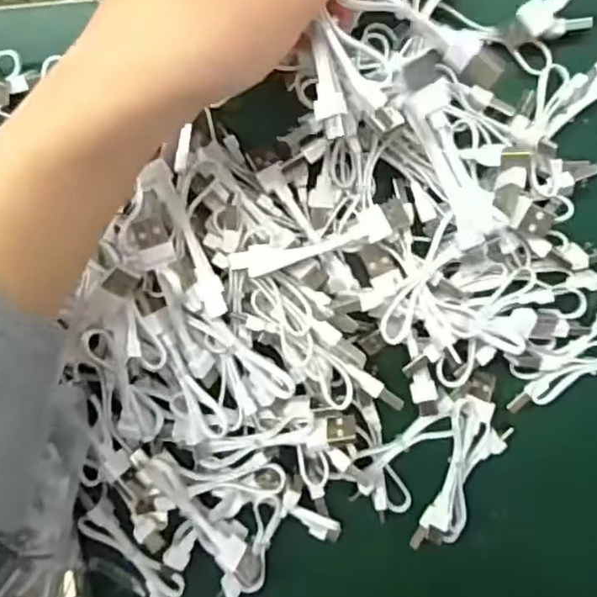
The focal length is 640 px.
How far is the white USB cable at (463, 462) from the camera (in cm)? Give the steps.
Edges: (486, 400), (443, 544)
Actual span: about 7.1 cm
Apparent span = sqrt((486 - 443)^2 + (544 - 400)^2) = 150 px
Depth = focal length * actual span / apparent span = 640 * 7.1 / 150 = 30.3 cm
